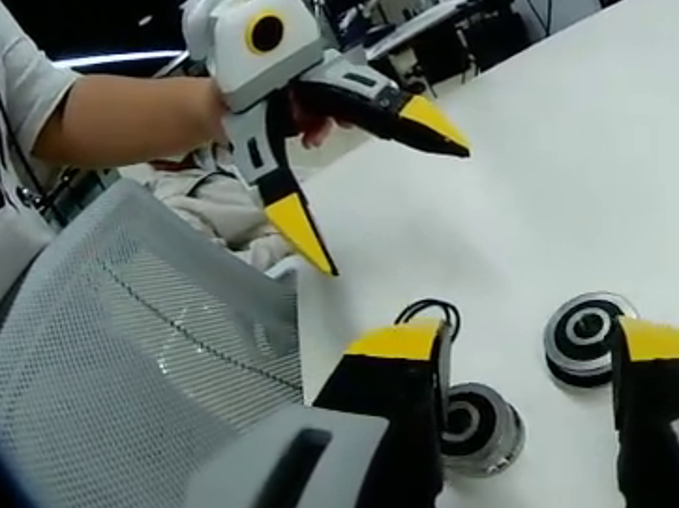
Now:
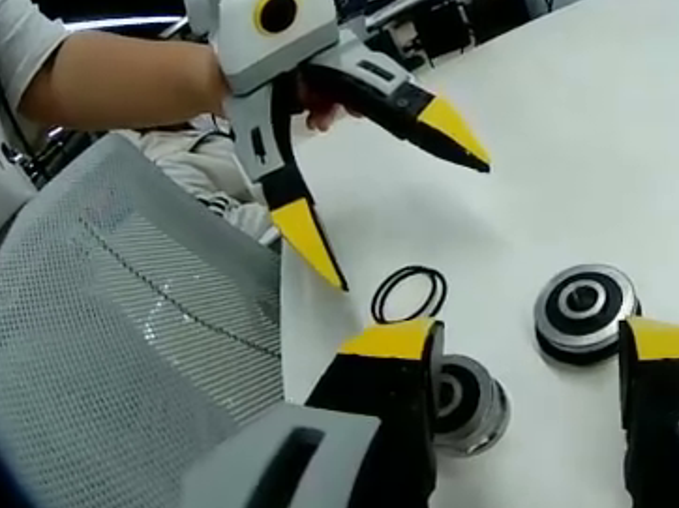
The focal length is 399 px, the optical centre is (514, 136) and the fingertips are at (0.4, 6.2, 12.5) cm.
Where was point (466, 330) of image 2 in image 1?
[480, 360]
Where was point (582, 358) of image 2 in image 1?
[591, 381]
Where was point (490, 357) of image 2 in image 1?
[504, 384]
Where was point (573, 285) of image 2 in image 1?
[579, 314]
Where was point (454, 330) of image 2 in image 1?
[468, 359]
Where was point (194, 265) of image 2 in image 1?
[206, 300]
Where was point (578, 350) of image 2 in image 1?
[587, 374]
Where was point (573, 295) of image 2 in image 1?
[579, 323]
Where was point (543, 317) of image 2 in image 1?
[552, 345]
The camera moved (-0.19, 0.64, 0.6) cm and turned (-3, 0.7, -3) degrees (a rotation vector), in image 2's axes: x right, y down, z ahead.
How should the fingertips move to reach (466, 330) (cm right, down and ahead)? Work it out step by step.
Match in image 1: (480, 360)
Lens distortion: too large to triangulate
Estimated depth ≈ 17.2 cm
Right of the camera ≈ -2.3 cm
Down from the camera ≈ 9.2 cm
Offset = (right, down, depth) - fingertips = (-2.3, 9.2, 17.2) - (0.4, 6.2, 12.5) = (-2.7, 3.0, 4.7) cm
Between the fingers? no
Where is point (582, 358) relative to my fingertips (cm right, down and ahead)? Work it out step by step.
Match in image 1: (591, 381)
Lens distortion: too large to triangulate
Estimated depth ≈ 13.4 cm
Right of the camera ≈ 2.6 cm
Down from the camera ≈ 8.5 cm
Offset = (right, down, depth) - fingertips = (2.6, 8.5, 13.4) - (0.4, 6.2, 12.5) = (2.2, 2.3, 0.9) cm
Between the fingers? no
